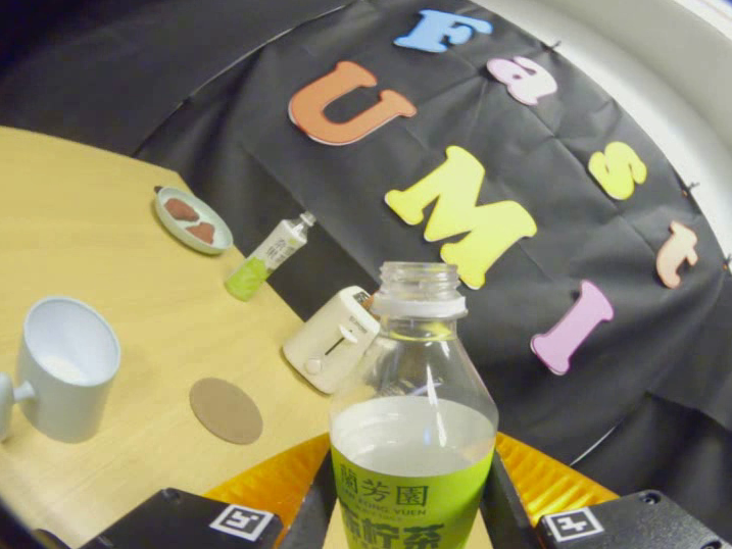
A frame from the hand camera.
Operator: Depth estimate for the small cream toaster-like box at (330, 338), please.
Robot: Approx. 501 mm.
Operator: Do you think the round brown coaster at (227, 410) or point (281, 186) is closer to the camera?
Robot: The round brown coaster at (227, 410).
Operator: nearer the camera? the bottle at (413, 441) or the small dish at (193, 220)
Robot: The bottle.
